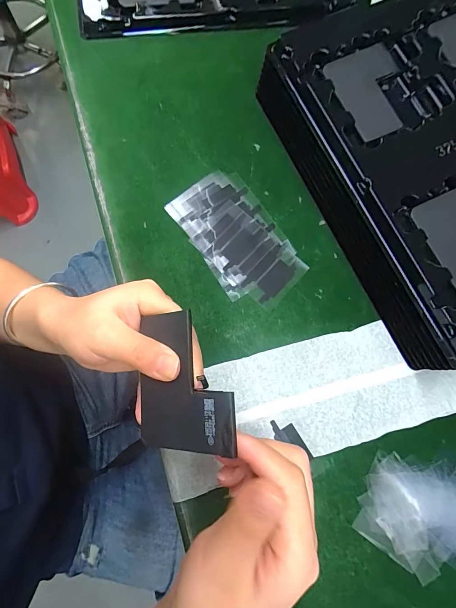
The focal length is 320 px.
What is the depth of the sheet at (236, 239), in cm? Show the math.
Opposite edges: (193, 184), (278, 301)
Physical span ≈ 12.9 cm
Apparent span = √((278 - 193)² + (301 - 184)²) = 145 px
Depth = focal length · physical span / apparent span = 320 · 12.9 / 145 = 28.5 cm
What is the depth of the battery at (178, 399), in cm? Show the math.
Opposite edges: (185, 310), (191, 452)
Physical span ≈ 8.0 cm
Apparent span = √((191 - 185)² + (452 - 310)²) = 142 px
Depth = focal length · physical span / apparent span = 320 · 8.0 / 142 = 18.0 cm
